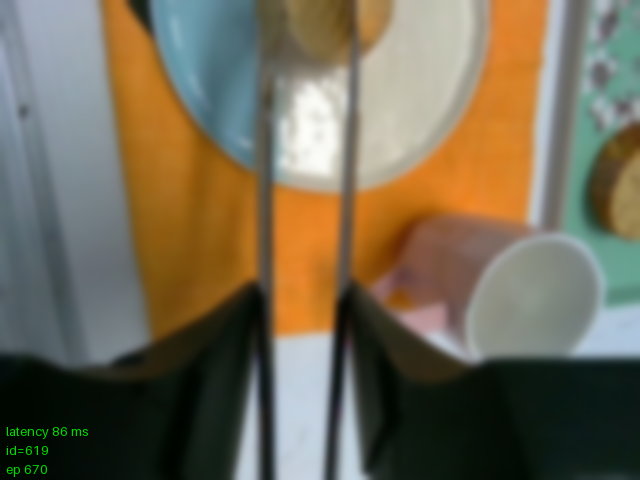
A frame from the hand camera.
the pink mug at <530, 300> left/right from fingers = Right 4.9 inches
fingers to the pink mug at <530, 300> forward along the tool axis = 1.3 inches
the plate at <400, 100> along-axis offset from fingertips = 6.3 inches
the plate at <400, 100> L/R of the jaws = Right
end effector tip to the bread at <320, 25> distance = 5.1 inches
